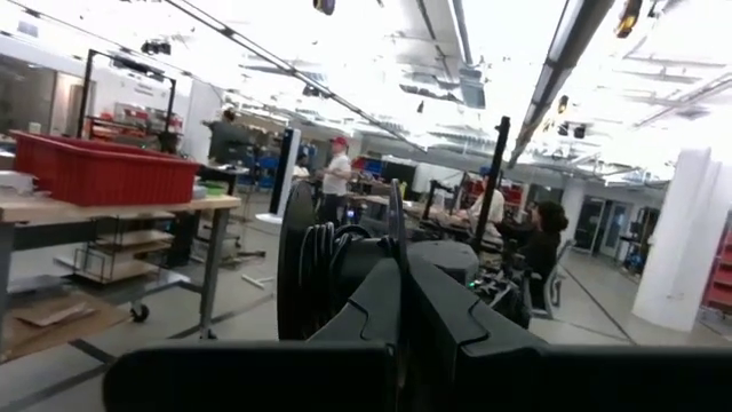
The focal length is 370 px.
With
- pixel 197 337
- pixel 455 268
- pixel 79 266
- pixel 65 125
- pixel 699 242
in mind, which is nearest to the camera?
pixel 455 268

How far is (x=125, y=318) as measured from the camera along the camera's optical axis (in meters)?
1.75

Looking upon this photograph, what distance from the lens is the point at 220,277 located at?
361.2cm

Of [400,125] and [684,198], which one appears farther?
[400,125]

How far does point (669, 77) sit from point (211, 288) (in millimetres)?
4997

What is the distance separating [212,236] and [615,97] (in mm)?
5104

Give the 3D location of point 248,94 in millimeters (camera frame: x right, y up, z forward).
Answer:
(-1900, 1822, 5869)

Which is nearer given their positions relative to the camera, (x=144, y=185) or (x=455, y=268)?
(x=455, y=268)

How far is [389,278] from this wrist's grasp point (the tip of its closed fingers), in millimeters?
24

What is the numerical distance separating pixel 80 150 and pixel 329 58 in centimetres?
490.9

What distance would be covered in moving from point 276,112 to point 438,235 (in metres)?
3.80

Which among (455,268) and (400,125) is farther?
(400,125)

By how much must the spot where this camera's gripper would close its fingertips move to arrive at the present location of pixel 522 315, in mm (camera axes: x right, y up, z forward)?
(209, -132, 415)

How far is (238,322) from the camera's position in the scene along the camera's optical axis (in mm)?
2836

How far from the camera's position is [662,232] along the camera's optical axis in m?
4.65

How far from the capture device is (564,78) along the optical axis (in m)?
2.96

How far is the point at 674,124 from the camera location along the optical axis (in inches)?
196.67

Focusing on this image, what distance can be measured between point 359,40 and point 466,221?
2.90 m

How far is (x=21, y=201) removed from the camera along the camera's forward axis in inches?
46.46

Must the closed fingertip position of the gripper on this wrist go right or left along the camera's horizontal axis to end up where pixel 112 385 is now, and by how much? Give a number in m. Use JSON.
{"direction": "left", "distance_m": 0.036}

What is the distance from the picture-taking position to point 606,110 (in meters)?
5.14

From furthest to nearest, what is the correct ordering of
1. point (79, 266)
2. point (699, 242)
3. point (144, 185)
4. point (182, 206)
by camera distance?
point (699, 242), point (79, 266), point (182, 206), point (144, 185)

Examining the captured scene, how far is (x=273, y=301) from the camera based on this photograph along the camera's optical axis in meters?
3.37

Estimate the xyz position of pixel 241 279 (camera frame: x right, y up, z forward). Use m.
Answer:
(-1.259, -0.705, 3.682)

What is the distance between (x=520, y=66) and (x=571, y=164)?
1.99 m

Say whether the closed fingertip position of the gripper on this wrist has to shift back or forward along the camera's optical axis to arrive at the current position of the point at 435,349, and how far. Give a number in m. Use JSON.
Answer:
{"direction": "back", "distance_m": 0.035}

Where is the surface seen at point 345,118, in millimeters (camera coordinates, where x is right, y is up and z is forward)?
(-360, 1463, 5988)
